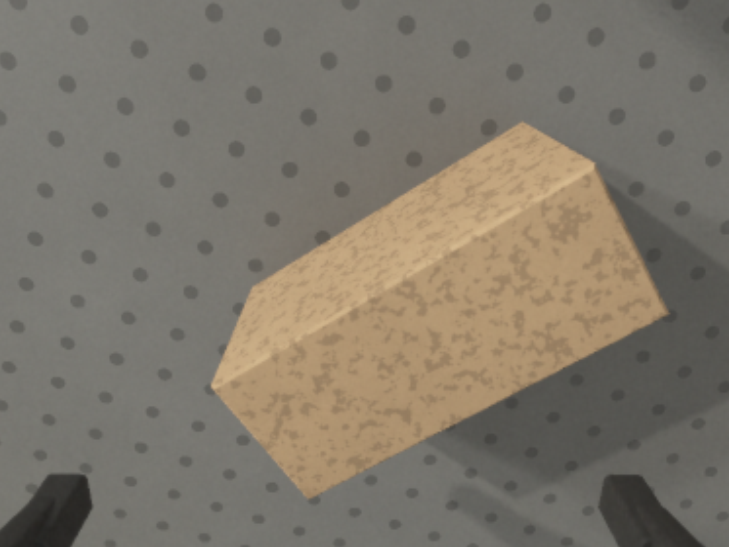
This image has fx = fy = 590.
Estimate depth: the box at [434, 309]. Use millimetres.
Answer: 127
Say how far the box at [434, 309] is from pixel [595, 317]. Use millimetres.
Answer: 35
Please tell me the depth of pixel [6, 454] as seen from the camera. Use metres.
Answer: 0.211
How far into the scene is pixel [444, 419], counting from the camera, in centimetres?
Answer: 13.8
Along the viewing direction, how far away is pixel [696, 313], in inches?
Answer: 7.5
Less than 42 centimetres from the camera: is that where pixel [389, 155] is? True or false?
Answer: true
